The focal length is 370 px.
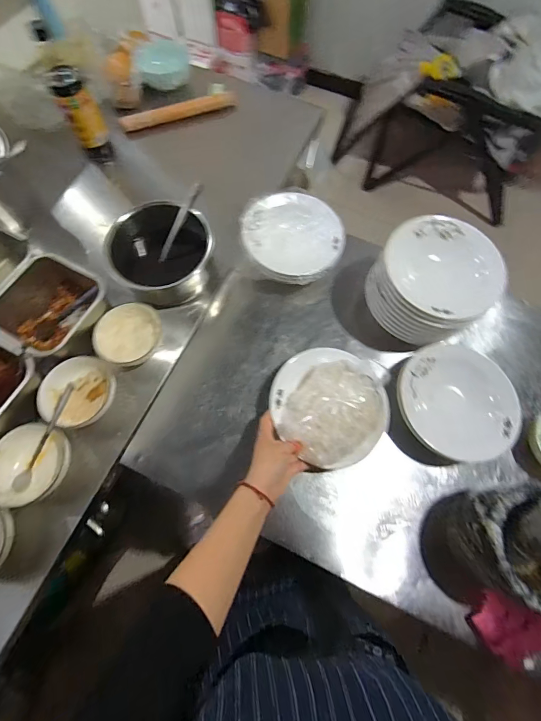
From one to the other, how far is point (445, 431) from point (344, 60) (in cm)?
191.8

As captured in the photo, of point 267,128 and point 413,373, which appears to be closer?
point 413,373

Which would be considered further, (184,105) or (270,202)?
(184,105)

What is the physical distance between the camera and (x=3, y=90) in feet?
2.881

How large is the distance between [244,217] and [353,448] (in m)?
0.459

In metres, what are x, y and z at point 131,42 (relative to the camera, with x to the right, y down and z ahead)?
(-0.351, -0.806, 0.843)

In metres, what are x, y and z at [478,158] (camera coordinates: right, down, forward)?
(0.934, -0.910, 1.554)

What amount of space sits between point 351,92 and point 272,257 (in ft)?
5.257

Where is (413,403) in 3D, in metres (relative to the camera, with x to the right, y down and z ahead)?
(0.239, 0.066, 0.636)

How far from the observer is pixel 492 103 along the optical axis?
1.363m

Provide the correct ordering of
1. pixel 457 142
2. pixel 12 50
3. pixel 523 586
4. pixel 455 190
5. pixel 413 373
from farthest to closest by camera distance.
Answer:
pixel 455 190 > pixel 457 142 > pixel 12 50 > pixel 413 373 > pixel 523 586

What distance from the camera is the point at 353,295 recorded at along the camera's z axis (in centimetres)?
83.3

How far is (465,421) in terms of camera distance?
2.125 ft

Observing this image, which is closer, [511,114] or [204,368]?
[204,368]

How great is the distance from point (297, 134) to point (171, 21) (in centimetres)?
154.1

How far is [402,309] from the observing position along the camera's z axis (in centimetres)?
61.3

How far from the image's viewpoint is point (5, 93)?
2.900 feet

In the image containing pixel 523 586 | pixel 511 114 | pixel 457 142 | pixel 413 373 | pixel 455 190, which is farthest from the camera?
pixel 455 190

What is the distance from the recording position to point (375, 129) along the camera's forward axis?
1.725 m

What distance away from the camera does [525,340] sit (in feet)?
2.408

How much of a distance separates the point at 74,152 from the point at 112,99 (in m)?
0.190

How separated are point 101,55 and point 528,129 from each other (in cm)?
152.7

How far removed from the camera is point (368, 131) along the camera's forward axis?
1747 mm
